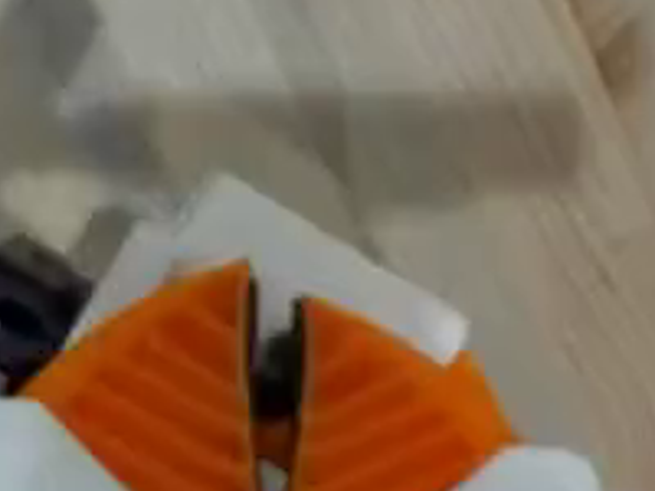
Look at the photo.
Is the spot at pixel <243, 158> less than 26 cm away from where the picture was taken? True or false?
false
For this image, determine the depth of the spot at pixel <178, 27>. Answer in cm. No need to be exact. Number only.
37
Estimate the distance between the camera and the spot at pixel <178, 489>. Answer in cm. No need to be exact. Number only.
13
